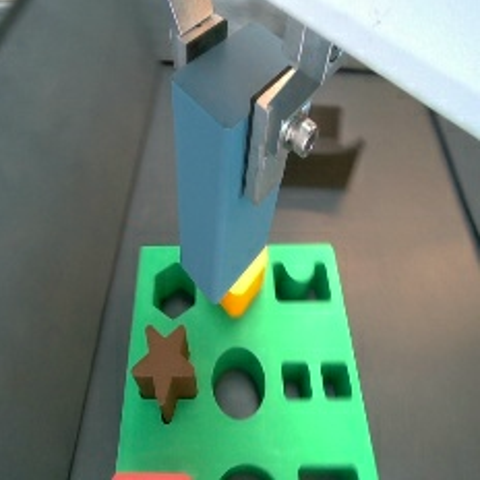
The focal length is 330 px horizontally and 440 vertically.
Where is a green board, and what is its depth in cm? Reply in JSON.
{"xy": [309, 423], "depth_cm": 29.9}
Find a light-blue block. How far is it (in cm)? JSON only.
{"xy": [222, 230], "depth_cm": 15.4}
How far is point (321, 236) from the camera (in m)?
0.452
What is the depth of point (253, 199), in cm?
14.1
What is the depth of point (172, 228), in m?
0.463
